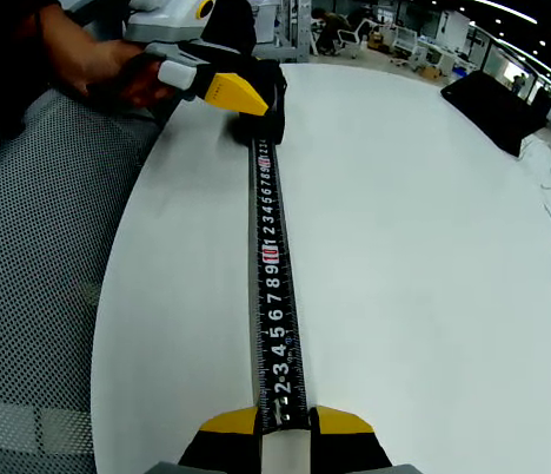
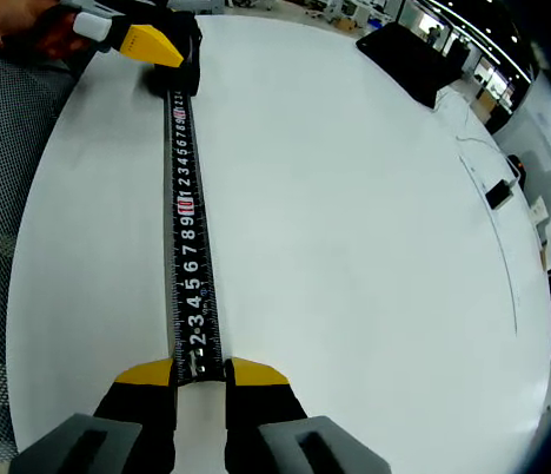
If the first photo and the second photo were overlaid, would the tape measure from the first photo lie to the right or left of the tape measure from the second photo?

Right

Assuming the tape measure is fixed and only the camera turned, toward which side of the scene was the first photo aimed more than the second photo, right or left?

Left

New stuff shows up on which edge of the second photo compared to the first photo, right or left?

Right

